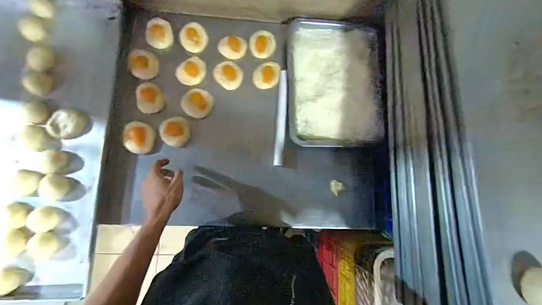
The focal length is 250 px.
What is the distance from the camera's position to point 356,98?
0.63m

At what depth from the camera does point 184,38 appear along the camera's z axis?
2.129ft

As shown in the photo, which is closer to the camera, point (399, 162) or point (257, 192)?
point (399, 162)

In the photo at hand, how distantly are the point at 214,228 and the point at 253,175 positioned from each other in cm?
15.4

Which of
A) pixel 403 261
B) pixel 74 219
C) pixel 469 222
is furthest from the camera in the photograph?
pixel 74 219

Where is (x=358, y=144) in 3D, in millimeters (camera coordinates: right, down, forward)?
(218, -19, 615)

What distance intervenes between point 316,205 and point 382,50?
436 mm

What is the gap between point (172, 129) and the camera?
1.989 feet

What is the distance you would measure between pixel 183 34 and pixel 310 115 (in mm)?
399

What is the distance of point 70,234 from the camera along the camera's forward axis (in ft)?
1.84

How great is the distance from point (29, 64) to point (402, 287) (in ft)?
3.23

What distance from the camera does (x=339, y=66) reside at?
25.67 inches

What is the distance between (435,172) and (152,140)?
0.60 meters

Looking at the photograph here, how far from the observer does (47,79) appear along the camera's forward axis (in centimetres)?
60.8

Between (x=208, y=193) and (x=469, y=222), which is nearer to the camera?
(x=469, y=222)

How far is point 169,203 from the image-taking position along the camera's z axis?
46.9cm

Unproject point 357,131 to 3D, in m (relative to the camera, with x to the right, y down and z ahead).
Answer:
(0.214, -0.052, 0.613)

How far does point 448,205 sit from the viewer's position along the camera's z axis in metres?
0.39

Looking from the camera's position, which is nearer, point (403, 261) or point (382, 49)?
point (403, 261)

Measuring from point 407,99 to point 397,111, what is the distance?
4.1 cm

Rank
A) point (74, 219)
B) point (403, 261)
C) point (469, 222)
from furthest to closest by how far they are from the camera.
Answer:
point (74, 219) > point (403, 261) > point (469, 222)

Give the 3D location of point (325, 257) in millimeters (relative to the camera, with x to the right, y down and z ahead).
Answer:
(223, 431, 1015)

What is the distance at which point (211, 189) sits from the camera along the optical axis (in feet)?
1.99
